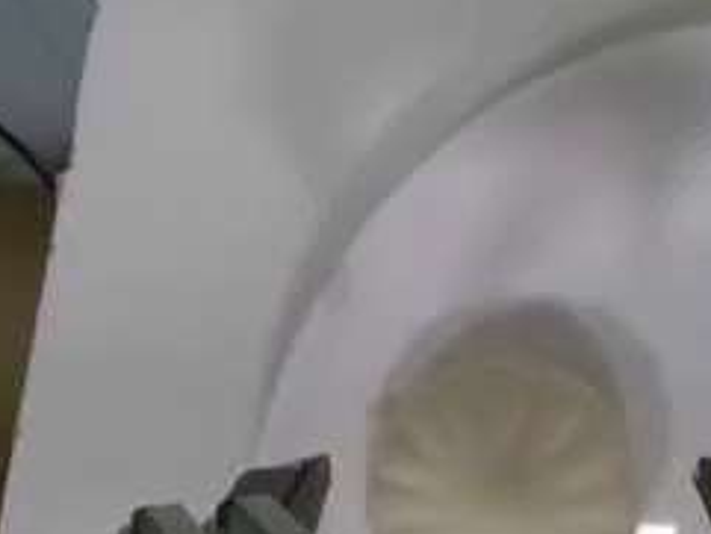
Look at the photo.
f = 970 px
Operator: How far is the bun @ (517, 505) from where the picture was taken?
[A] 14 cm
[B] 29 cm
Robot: B
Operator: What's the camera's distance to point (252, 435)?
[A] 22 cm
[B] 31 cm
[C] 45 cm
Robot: B
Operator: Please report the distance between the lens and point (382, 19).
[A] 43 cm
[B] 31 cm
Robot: B
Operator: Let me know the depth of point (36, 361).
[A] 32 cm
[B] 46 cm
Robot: A
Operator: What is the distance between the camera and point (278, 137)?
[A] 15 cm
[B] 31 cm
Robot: B
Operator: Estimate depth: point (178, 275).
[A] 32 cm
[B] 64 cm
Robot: A
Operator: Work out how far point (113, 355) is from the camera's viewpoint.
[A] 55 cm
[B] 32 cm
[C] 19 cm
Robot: B
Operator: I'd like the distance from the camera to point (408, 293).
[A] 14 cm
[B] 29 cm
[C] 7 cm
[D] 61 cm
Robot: B
